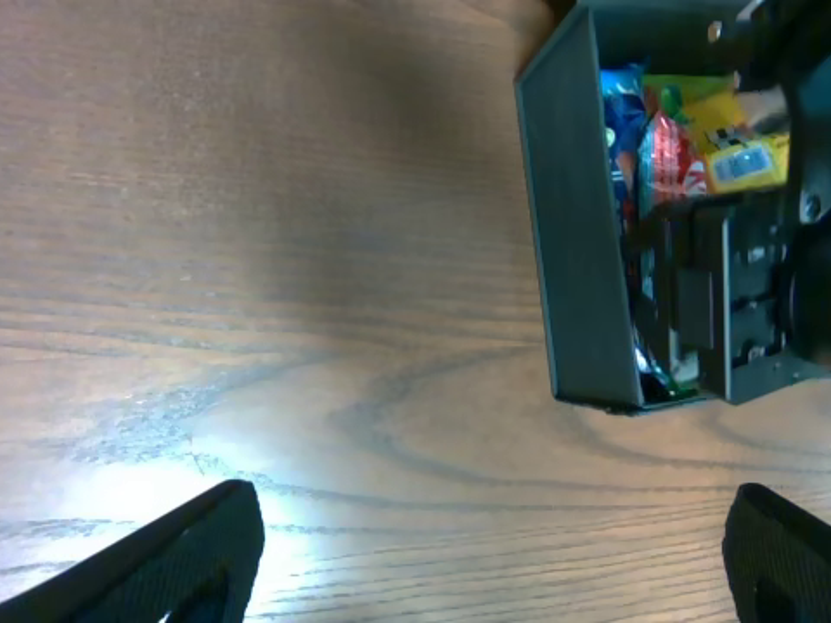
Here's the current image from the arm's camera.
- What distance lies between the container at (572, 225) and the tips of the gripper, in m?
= 0.200
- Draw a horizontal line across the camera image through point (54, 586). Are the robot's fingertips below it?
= no
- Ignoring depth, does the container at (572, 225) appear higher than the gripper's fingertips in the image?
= yes
